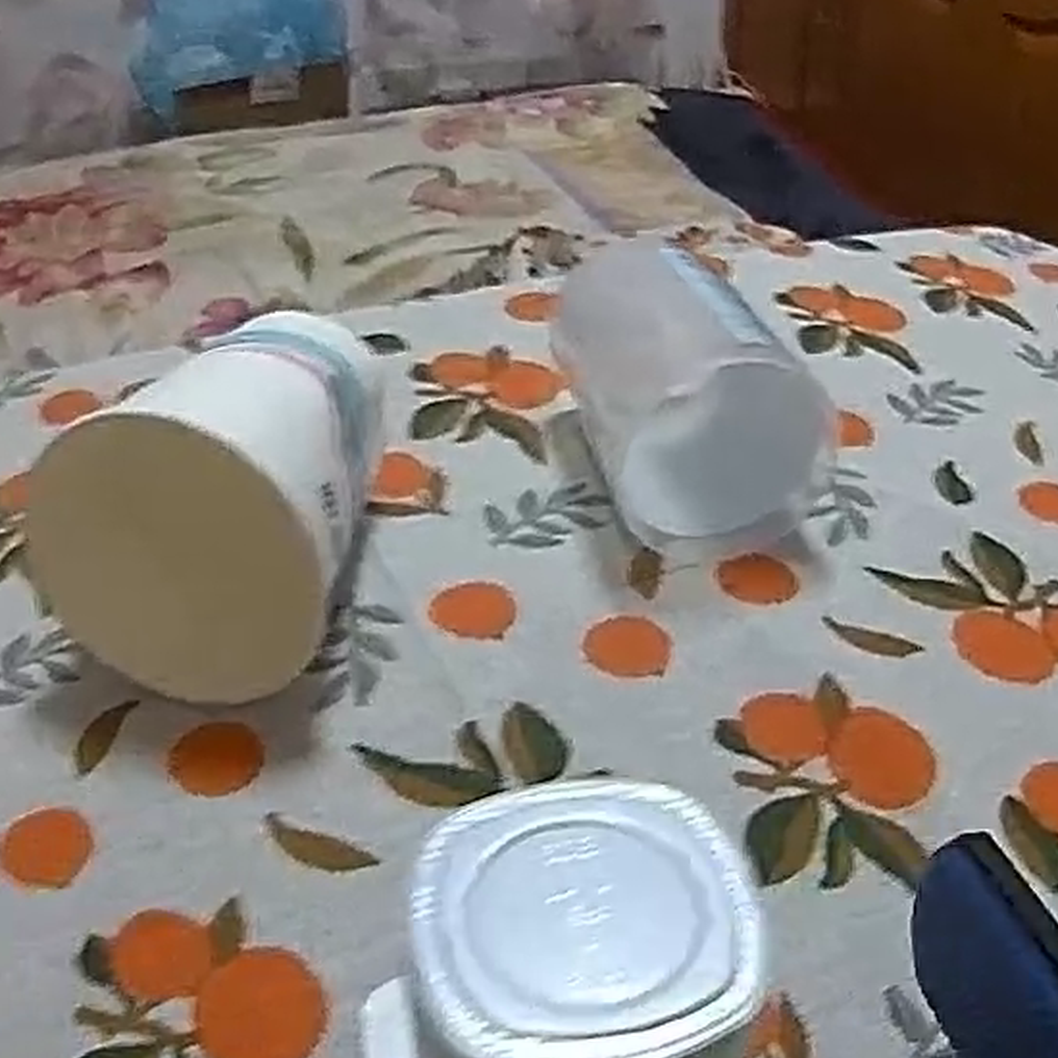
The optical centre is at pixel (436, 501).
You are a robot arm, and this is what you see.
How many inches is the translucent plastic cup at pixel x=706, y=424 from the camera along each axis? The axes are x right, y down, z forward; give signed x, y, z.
(2.5, -0.9, 11.2)
